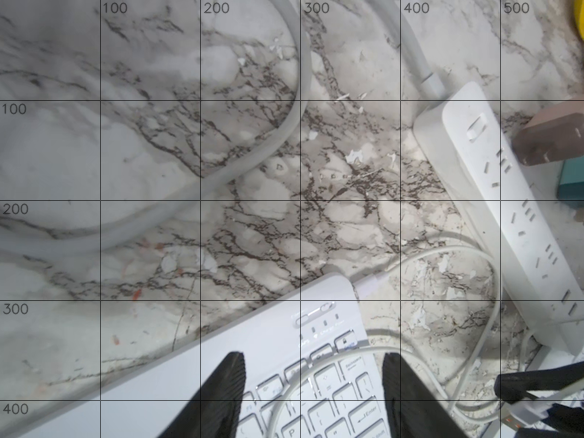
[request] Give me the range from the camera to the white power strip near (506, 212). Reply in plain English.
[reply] 157 millimeters or so.
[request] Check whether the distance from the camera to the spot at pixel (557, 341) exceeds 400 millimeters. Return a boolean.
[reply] false
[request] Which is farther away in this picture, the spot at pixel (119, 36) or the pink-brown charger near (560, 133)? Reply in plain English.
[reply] The pink-brown charger near (560, 133) is the farther one.
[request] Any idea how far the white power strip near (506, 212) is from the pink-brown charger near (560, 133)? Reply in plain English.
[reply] Close to 69 millimeters.
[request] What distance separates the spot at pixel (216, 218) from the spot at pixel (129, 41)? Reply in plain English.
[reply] The distance is about 90 millimeters.
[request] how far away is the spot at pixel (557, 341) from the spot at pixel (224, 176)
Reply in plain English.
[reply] I'd say 283 millimeters.
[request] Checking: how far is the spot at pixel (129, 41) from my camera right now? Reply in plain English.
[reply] Around 128 millimeters.
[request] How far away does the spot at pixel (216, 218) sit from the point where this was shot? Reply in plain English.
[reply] The spot at pixel (216, 218) sits about 137 millimeters away.
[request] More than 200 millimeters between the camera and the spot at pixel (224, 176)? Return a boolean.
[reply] false
